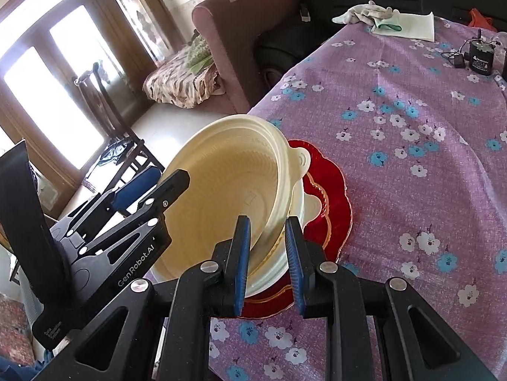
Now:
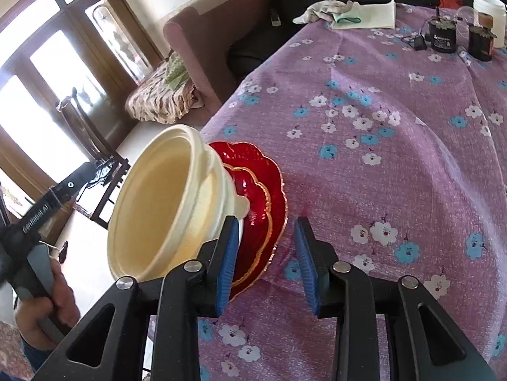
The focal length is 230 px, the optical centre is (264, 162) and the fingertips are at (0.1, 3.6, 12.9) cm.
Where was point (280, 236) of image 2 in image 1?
[344, 242]
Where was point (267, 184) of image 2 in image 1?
[325, 186]
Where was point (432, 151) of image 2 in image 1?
[473, 170]
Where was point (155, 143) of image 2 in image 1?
[206, 132]
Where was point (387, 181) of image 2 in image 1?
[433, 194]
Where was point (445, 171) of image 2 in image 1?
[483, 191]
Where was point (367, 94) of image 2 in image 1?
[414, 106]
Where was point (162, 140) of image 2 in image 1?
[216, 129]
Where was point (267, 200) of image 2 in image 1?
[325, 203]
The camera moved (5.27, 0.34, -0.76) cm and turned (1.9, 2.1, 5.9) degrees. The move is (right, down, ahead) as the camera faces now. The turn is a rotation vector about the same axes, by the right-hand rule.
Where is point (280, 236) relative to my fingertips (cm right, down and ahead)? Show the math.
Match in image 1: (344, 242)
Lens distortion: too large to triangulate
Depth ~ 17.8 cm
Right of the camera ~ 1.3 cm
Down from the camera ~ 6.0 cm
Offset = (right, down, depth) - fingertips = (1.3, 6.0, 17.8) - (0.1, 3.6, 12.9) = (1.2, 2.4, 4.9) cm
Would the fingertips close on that exact spot? no
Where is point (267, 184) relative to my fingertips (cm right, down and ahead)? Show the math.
Match in image 1: (325, 186)
Lens distortion: small
Without the rotation = (325, 186) rotated by (-1.9, -2.1, -5.9) degrees = (319, 188)
Parallax in x = 319 - 267 = 52 px
Pixels from centre = 319 - 264 = 55 px
Depth = (focal length * move right - pixels from centre * move ahead) / parallax = (230 * 5.27 - 55 * (-0.76)) / 52 = (1212.1 - (-41.8)) / 52 = 1253.9 / 52 = 24.1 cm
Right of the camera = (x - centre x) * depth / focal length = (267 - 264) * 24.1 / 230 = 0.3 cm
Down from the camera = (y - centre y) * depth / focal length = (184 - 162) * 24.1 / 230 = 2.3 cm
Offset = (right, down, depth) - fingertips = (0.3, 2.3, 24.1) - (0.1, 3.6, 12.9) = (0.2, -1.3, 11.2) cm
Would the fingertips close on that exact spot? no
